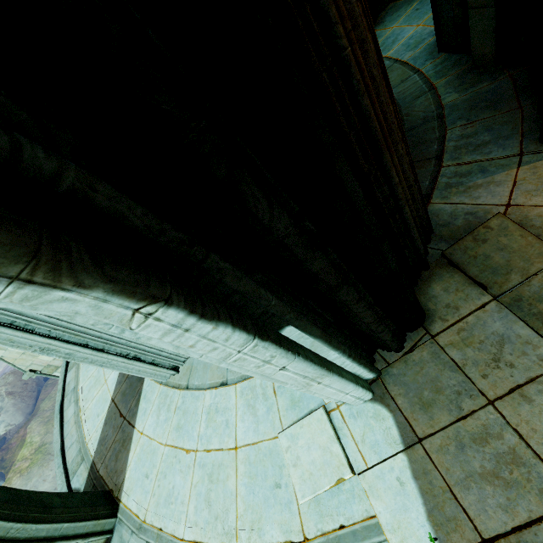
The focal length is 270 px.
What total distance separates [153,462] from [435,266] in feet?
18.7

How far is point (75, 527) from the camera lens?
14.1ft

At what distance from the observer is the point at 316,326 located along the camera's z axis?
220cm

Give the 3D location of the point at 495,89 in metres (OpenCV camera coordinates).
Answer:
(3.62, -2.93, 4.38)

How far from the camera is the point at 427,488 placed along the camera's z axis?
2670mm

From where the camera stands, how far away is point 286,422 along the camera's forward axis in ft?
12.5

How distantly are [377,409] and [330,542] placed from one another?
146cm

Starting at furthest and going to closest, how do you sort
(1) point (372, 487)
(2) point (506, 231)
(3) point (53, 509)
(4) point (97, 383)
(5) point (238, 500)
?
(4) point (97, 383)
(3) point (53, 509)
(5) point (238, 500)
(2) point (506, 231)
(1) point (372, 487)

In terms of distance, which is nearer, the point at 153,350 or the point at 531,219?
the point at 531,219

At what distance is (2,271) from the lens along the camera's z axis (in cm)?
85

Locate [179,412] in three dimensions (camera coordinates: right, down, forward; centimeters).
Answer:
(-173, 265, 509)

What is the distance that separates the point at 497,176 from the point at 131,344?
627 cm

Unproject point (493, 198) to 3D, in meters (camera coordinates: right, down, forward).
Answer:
(2.95, -0.96, 3.61)

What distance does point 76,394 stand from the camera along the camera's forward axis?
25.3 feet

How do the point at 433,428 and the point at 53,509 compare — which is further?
the point at 53,509

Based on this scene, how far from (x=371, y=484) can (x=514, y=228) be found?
131 inches

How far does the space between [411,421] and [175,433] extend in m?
4.01

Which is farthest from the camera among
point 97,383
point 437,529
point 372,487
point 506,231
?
point 97,383

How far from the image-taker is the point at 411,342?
338 cm

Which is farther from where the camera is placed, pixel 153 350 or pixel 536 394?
pixel 153 350

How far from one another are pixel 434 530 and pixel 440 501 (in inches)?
9.8

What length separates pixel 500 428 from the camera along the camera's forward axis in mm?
2574

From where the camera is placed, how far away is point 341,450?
3.21 meters
